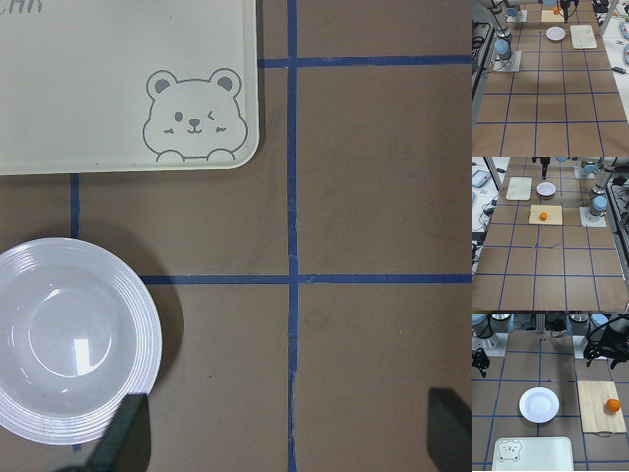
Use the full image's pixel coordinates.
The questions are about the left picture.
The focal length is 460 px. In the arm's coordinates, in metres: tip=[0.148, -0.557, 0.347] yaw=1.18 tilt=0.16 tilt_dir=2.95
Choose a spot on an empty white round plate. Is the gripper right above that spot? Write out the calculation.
Empty white round plate: pixel (57, 352)
Spot straight below the gripper: (274, 300)
Gap right in the image ≈ -0.244 m
Gap up in the image ≈ -0.052 m
Image right, in the arm's axes = (cos(yaw), sin(yaw)) = (cos(1.18), sin(1.18)) = (0.381, 0.925)
Image up, in the arm's axes = (-sin(yaw), cos(yaw)) = (-0.925, 0.381)
Move = gap right * image right + gap up * image up = -0.244 * (0.381, 0.925) + (-0.052) * (-0.925, 0.381) = (-0.045, -0.246) m
Target = tip + move = (0.148, -0.557) + (-0.045, -0.246) = (0.103, -0.803) m
Distance to move = sqrt((-0.045)^2 + (-0.246)^2) = 0.250 m
Lined up (within 0.02 m)? 0.250 >= 0.02, so no
